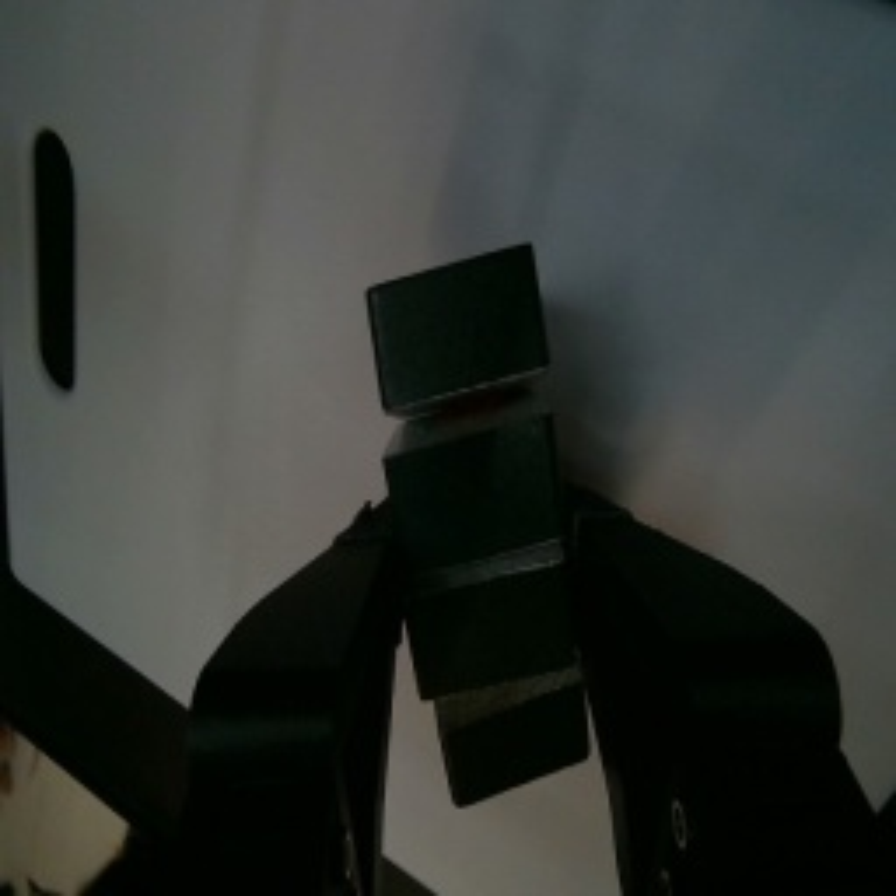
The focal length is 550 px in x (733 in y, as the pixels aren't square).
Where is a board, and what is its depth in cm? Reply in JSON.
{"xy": [698, 211], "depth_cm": 14.8}
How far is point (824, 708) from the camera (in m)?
0.071
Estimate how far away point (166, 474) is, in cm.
24.6
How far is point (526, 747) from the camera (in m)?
0.125
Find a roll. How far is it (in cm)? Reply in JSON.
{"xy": [467, 334], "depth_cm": 11.2}
